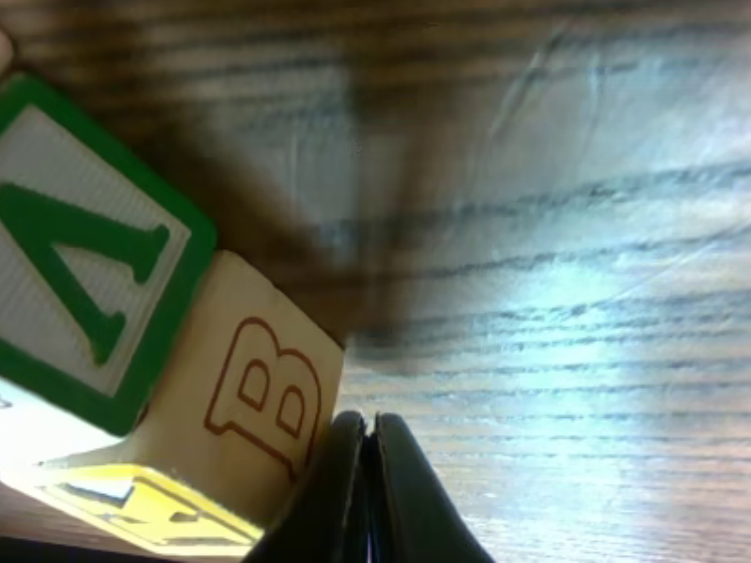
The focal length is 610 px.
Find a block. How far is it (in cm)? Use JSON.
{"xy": [186, 488], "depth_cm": 6.9}
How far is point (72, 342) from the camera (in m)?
0.06
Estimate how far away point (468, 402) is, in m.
0.10
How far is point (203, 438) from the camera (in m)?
0.07
